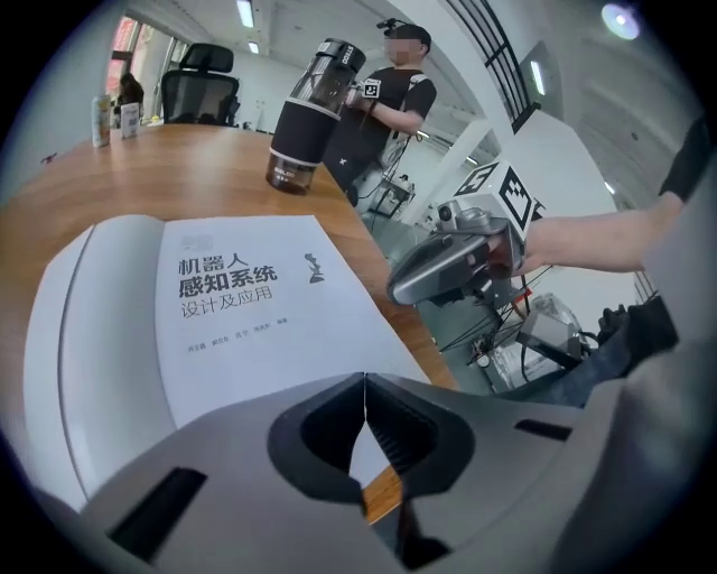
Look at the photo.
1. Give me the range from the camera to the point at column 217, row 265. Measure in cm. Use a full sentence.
The point at column 217, row 265 sits 11.4 cm from the camera.
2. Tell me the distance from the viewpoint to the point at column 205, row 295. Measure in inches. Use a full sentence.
The point at column 205, row 295 has a depth from the camera of 3.8 in.
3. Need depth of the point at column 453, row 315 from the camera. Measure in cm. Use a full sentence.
The camera sees the point at column 453, row 315 at a depth of 184.2 cm.
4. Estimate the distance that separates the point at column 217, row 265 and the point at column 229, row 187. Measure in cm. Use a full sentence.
In the real scene, the point at column 217, row 265 and the point at column 229, row 187 are separated by 17.8 cm, point to point.
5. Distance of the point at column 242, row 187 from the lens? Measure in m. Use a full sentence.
Relative to the camera, the point at column 242, row 187 sits at a depth of 0.210 m.
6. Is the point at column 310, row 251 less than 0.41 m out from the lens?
Yes
